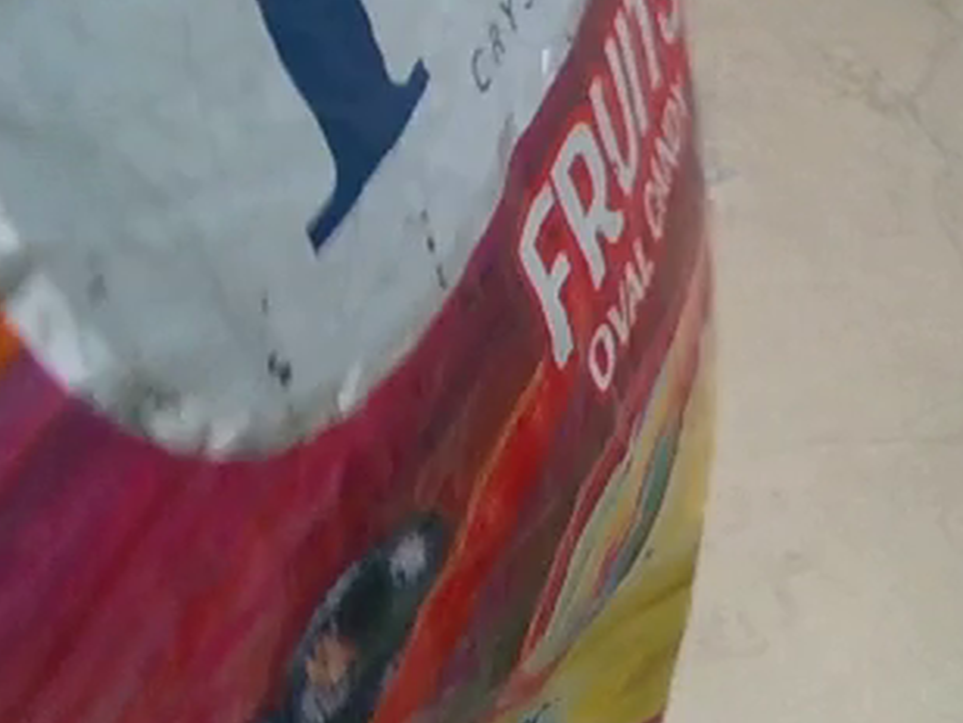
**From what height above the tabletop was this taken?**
roughly 36.9 centimetres

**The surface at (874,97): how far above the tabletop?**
roughly 0.0 centimetres

